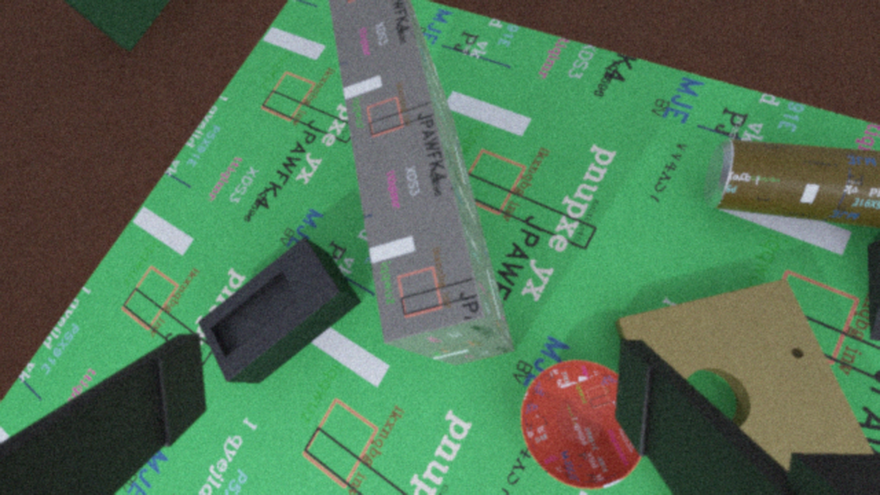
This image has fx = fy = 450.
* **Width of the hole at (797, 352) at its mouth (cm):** 0.7
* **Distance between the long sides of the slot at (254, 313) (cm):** 3.2
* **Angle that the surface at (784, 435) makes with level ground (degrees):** 0
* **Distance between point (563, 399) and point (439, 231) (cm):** 19.6
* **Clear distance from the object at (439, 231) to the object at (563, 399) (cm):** 2.8
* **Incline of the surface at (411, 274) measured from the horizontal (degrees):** 0
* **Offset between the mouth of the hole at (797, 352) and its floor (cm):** 0.5
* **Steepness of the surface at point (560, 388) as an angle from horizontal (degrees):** 45
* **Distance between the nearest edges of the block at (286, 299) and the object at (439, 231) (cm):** 7.4
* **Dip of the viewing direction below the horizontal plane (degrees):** 67
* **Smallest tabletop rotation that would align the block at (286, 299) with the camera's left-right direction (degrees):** 37
